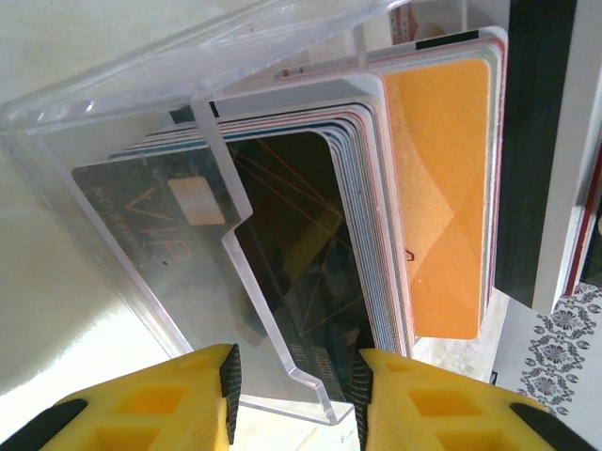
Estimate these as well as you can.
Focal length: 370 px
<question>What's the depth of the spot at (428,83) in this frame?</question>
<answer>7.7 centimetres</answer>
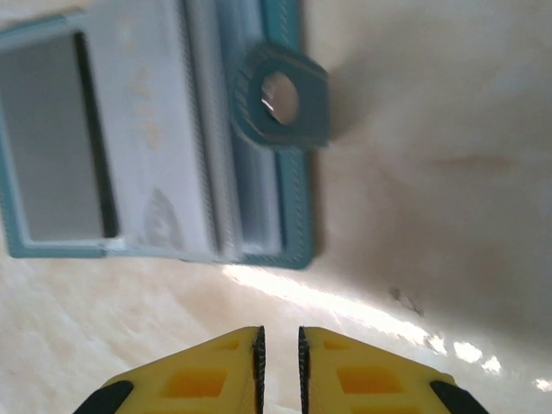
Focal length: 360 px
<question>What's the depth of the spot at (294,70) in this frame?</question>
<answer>8.1 centimetres</answer>
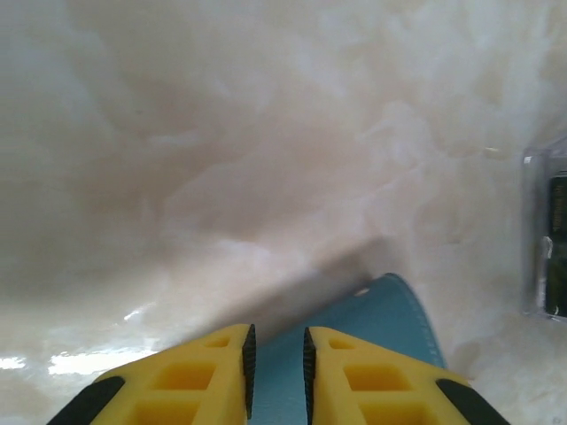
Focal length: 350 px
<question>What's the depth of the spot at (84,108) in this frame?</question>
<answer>9.2 centimetres</answer>
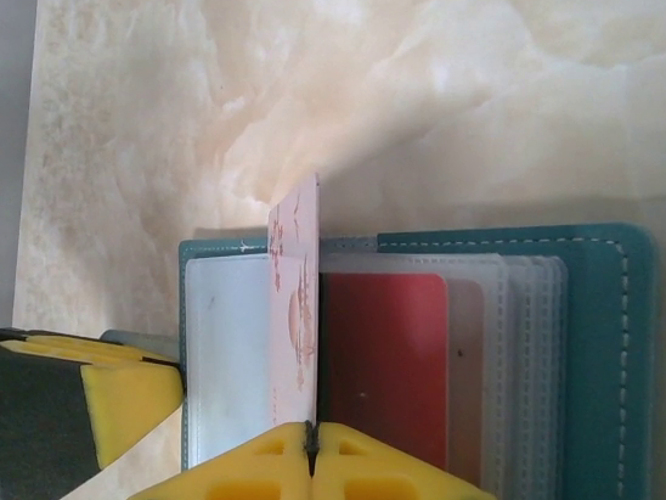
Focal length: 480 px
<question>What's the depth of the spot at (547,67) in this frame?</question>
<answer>9.5 centimetres</answer>
